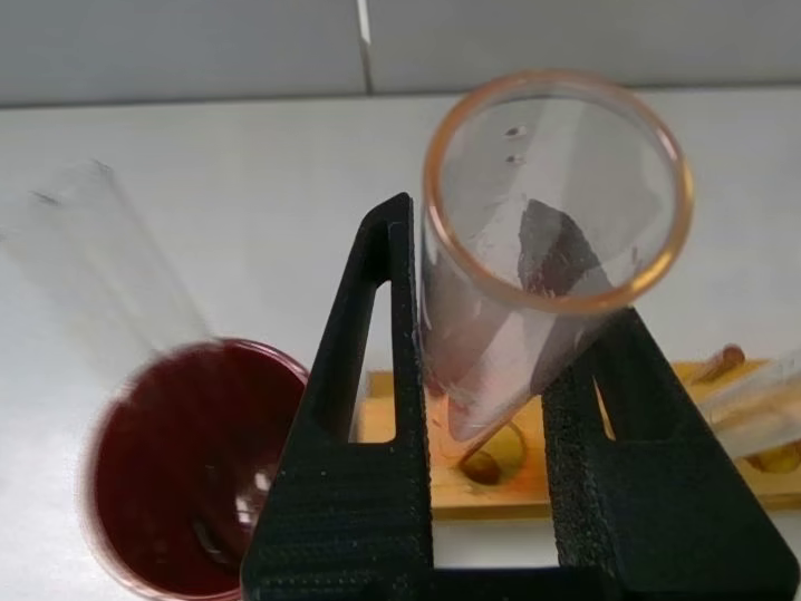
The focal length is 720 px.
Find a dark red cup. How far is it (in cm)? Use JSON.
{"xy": [189, 442], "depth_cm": 26.2}
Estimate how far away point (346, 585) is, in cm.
6.7
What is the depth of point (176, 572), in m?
0.23
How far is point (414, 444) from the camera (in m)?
0.08
